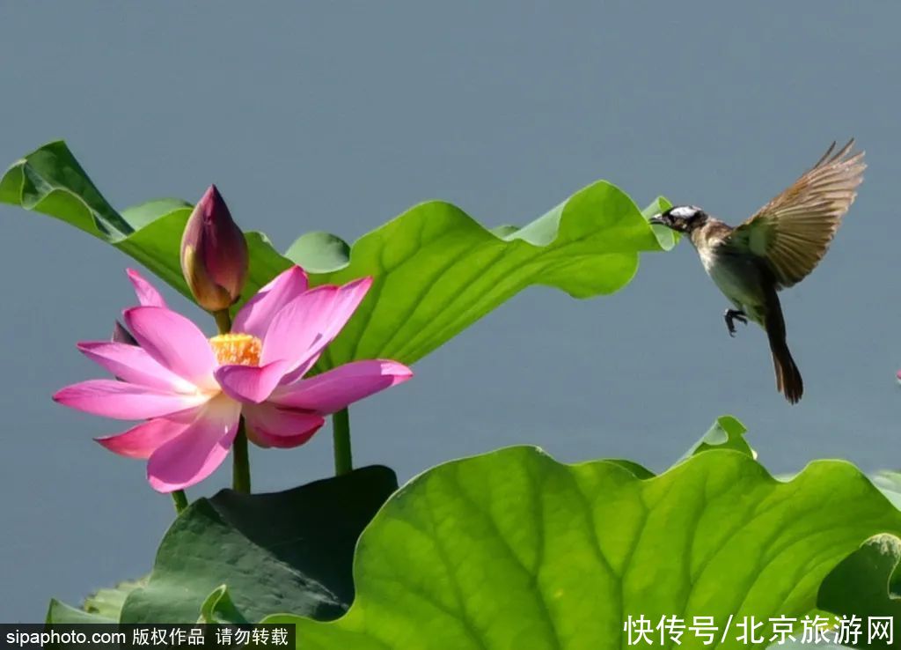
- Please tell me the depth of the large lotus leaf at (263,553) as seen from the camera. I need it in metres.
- 1.43 meters
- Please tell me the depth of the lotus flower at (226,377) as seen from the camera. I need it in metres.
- 1.38 meters
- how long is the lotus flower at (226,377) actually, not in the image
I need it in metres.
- 0.25 meters
